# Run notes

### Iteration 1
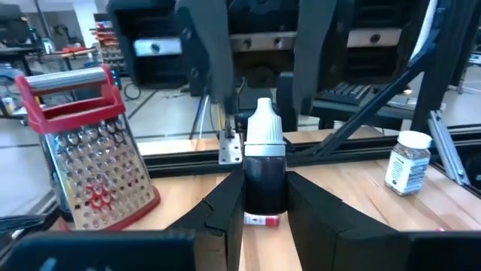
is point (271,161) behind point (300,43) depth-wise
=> No.

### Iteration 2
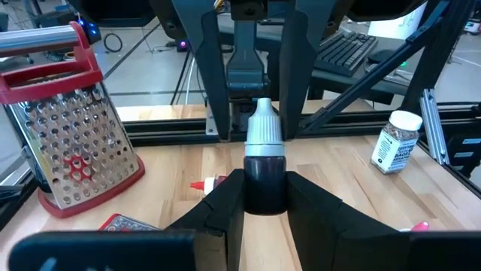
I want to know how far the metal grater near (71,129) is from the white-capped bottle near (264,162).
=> Looks like 32.4 cm.
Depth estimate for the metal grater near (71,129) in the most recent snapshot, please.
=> About 31.9 cm from the camera.
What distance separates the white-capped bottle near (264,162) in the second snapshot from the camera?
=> It's about 9.7 cm away.
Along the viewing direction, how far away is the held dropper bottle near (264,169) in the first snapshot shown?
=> The camera is 9.7 cm from the held dropper bottle near (264,169) in the first snapshot shown.
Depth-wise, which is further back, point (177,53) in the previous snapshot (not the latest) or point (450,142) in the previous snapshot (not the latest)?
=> Point (450,142) in the previous snapshot (not the latest), I'd say.
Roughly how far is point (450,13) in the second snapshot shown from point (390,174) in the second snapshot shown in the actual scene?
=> 28.9 cm
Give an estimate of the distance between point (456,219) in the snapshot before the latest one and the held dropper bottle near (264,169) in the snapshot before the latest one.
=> Somewhere around 43.4 cm.
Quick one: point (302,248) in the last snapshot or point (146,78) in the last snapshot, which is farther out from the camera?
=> Point (146,78) in the last snapshot is further.
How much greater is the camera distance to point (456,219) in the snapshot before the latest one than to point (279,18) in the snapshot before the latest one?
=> Around 22.1 cm deeper.
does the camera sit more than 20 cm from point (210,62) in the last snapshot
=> No.
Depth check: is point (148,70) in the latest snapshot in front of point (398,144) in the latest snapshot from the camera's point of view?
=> No.
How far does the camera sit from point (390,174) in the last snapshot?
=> I'd say 43.6 cm.
